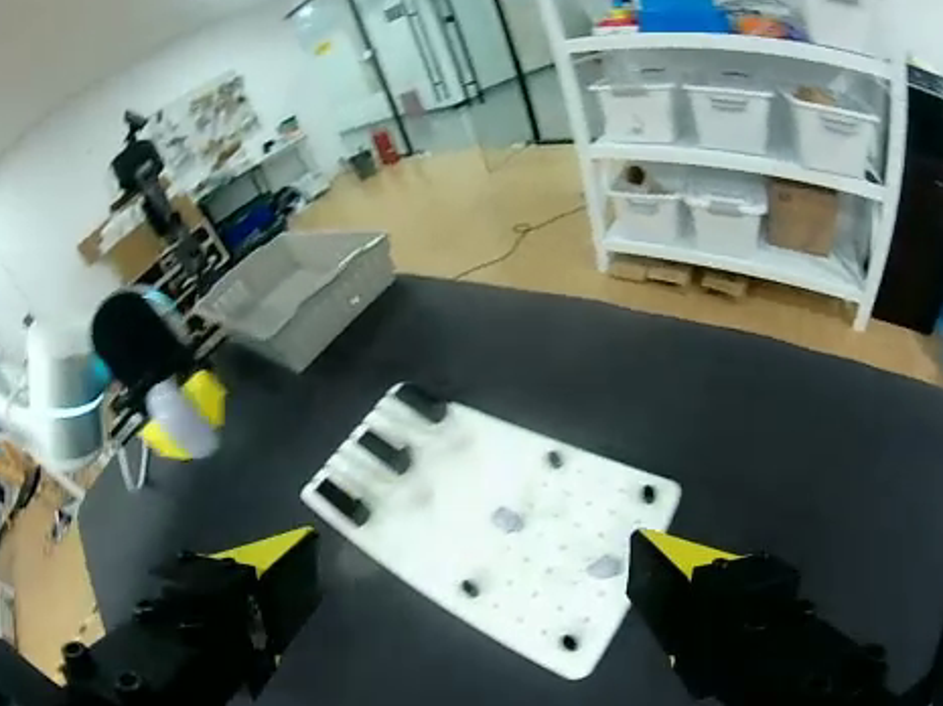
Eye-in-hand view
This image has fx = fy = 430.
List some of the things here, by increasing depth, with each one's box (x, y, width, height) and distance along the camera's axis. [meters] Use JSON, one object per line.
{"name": "white perforated board", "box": [302, 387, 379, 293], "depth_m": 0.301}
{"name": "grey plastic crate", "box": [195, 231, 198, 140], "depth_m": 0.702}
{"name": "clear plastic bin", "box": [685, 73, 88, 81], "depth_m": 0.992}
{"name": "clear plastic bin", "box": [590, 81, 87, 63], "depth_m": 1.176}
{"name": "white metal shelf", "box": [604, 223, 260, 79], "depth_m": 1.199}
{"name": "white metal shelf", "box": [588, 140, 300, 61], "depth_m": 1.202}
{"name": "cardboard box", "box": [767, 181, 73, 75], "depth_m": 1.205}
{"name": "clear plastic bin", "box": [685, 170, 84, 88], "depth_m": 1.274}
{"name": "clear plastic bin", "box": [608, 170, 75, 73], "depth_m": 1.481}

